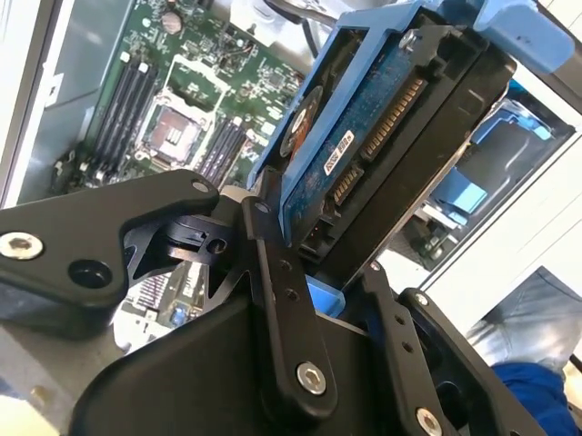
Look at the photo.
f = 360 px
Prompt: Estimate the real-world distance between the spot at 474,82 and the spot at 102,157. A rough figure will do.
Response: 47 cm

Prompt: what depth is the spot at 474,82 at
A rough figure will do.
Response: 9 cm

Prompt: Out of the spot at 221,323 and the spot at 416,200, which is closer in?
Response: the spot at 221,323

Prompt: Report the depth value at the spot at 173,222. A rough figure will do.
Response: 10 cm

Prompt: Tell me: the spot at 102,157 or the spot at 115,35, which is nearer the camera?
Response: the spot at 115,35

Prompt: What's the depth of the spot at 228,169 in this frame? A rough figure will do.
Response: 47 cm

